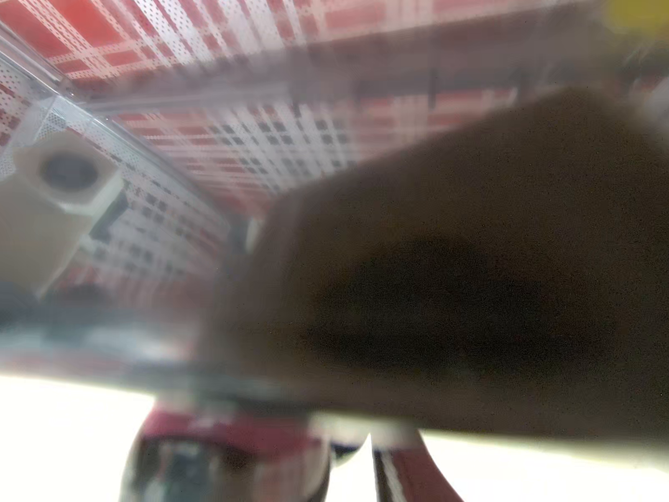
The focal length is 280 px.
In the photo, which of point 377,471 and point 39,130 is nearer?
point 377,471

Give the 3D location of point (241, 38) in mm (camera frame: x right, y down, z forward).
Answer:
(-118, -251, 348)

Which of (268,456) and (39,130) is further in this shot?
(39,130)

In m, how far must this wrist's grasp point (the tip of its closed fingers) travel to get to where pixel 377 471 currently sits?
0.03

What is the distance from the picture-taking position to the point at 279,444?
0.235 ft

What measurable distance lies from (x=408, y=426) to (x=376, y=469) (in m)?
0.01

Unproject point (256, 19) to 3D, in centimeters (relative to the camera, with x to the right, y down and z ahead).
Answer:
(-9.5, -25.9, 33.0)

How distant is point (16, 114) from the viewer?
1.335 ft

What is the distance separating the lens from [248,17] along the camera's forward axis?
33.2 cm

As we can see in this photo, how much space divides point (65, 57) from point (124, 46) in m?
0.13

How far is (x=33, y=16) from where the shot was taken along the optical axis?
1.268ft

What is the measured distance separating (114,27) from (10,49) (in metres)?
0.18

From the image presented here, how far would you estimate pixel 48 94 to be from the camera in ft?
1.45

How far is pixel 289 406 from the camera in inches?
3.01

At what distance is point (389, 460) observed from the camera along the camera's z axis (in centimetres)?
6.8

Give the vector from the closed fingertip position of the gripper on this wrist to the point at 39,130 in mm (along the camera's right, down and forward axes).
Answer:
(-471, -230, 331)

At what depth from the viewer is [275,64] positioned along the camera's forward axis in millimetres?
353

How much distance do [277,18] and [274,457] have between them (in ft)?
1.30

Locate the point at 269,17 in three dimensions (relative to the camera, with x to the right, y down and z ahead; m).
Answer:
(-0.078, -0.256, 0.325)

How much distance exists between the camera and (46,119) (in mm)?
436

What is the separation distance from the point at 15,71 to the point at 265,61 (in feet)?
1.35

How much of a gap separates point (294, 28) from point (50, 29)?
392 mm

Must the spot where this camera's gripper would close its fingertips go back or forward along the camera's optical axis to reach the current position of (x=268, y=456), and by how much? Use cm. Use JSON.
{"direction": "back", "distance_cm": 2.7}
